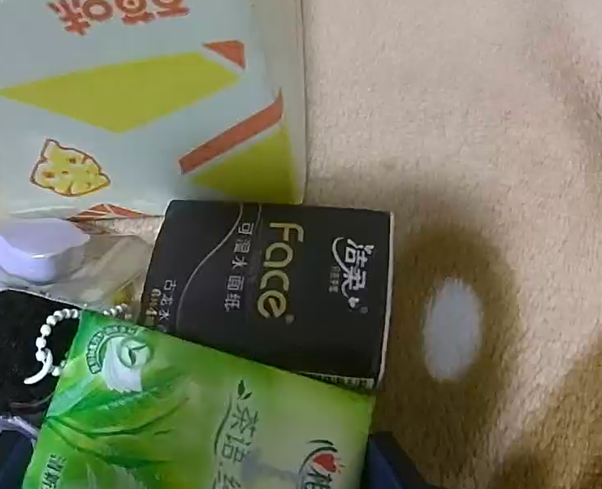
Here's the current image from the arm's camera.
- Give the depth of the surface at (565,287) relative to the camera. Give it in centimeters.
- Somewhere near 13.9 cm.
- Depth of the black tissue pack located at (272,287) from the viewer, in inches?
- Looks like 4.8 in.
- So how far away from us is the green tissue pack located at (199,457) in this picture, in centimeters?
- Close to 9.4 cm.
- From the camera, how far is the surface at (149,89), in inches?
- I'd estimate 4.0 in.
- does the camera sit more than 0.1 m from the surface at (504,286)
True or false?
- true
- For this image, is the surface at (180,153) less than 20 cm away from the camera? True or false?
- true
